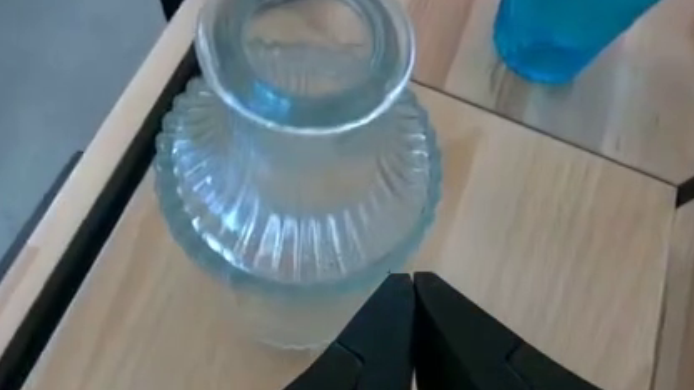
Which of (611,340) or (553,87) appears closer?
(611,340)

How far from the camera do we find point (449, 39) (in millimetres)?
282

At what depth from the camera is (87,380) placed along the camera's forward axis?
6.50 inches

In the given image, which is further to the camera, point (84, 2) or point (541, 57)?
point (84, 2)

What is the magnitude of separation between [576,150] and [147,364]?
0.573 feet

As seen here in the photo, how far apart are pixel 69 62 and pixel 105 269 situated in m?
1.177

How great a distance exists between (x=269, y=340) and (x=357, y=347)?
110 millimetres

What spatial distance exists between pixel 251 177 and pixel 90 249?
97 mm

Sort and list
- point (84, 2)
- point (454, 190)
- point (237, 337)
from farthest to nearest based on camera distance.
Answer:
point (84, 2), point (454, 190), point (237, 337)

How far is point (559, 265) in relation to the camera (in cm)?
19.5

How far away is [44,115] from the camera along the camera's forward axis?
1.137 metres

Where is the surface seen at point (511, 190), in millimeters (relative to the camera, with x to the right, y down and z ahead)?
(63, -2, 204)

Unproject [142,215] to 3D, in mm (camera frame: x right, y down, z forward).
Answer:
(-69, 7, 185)

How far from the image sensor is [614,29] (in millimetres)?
246

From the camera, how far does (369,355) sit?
6.9 centimetres

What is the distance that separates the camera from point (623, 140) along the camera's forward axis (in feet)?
0.888

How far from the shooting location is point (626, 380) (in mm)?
183

